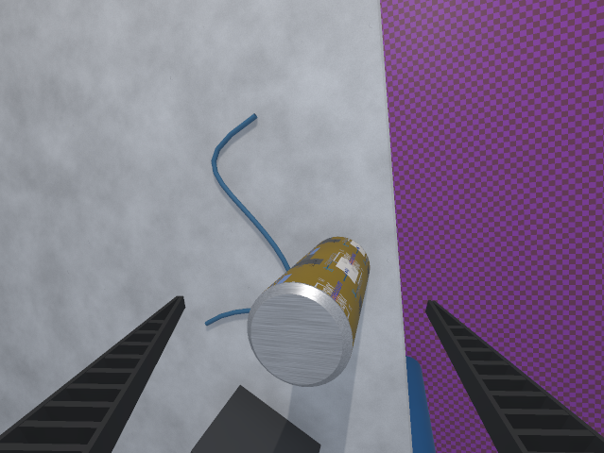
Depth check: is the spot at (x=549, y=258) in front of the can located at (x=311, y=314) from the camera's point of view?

Nope

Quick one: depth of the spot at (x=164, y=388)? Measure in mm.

346 millimeters

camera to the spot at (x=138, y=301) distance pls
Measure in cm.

33.9 centimeters

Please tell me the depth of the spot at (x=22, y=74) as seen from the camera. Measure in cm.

33.9 centimeters

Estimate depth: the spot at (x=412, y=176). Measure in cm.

82.2 centimeters

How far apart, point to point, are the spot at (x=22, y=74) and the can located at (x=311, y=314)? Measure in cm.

44.0 centimeters

